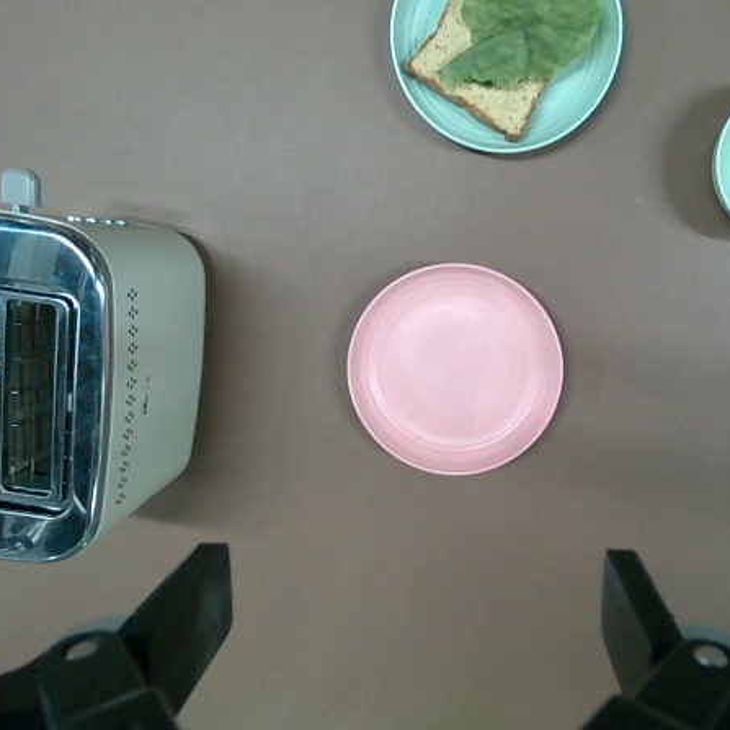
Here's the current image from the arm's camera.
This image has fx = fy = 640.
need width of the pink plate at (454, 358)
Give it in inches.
7.9 inches
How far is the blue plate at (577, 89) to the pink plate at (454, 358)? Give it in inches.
10.5 inches
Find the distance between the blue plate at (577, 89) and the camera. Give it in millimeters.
558 millimeters
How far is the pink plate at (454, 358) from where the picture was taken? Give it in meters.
0.605 meters
